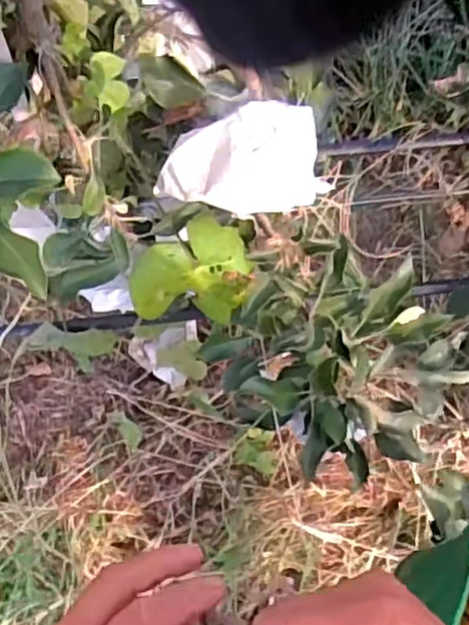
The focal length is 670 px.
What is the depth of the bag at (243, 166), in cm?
50.8
